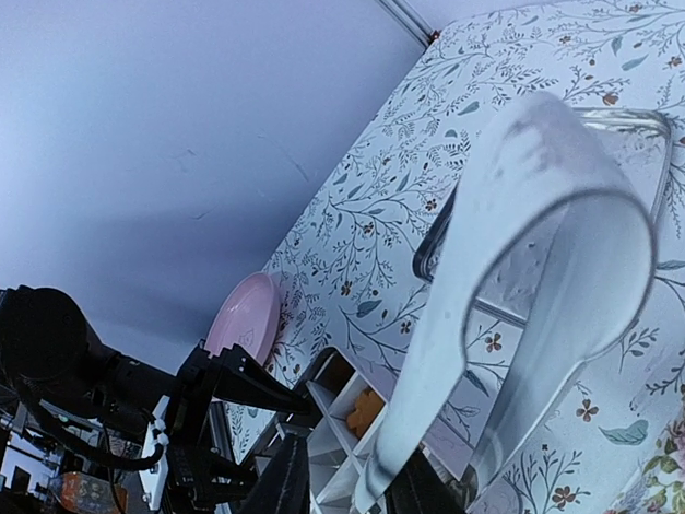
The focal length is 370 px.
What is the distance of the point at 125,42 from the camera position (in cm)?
45.0

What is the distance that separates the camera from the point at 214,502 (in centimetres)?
15.9

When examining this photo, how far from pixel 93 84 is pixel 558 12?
67.1 cm

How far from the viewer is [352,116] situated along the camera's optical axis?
2.098 feet

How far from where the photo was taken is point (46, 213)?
48.7 centimetres

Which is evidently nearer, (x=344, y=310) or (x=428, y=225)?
(x=428, y=225)

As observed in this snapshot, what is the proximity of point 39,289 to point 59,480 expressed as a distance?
2.338ft

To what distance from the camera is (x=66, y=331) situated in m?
0.169

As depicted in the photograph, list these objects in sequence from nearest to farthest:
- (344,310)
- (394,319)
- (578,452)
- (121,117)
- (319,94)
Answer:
(578,452)
(394,319)
(344,310)
(121,117)
(319,94)

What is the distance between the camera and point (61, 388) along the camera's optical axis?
16.7 centimetres

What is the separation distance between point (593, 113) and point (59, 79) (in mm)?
701

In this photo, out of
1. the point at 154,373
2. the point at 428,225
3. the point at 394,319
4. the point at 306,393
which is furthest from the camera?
the point at 428,225

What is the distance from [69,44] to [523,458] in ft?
2.430

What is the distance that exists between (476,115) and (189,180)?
0.450 meters

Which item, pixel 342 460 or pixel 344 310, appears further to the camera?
pixel 344 310

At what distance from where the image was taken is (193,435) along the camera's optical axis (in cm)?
22.0

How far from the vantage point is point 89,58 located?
0.435 meters

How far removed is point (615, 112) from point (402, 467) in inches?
11.91

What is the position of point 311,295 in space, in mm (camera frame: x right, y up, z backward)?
(-37, -47, -449)

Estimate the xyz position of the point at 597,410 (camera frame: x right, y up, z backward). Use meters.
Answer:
(0.140, -0.084, -0.160)

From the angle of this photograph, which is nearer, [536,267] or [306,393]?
[536,267]

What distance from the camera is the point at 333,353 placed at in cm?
27.9

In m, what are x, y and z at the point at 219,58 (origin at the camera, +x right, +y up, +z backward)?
(-0.199, 0.320, -0.521)
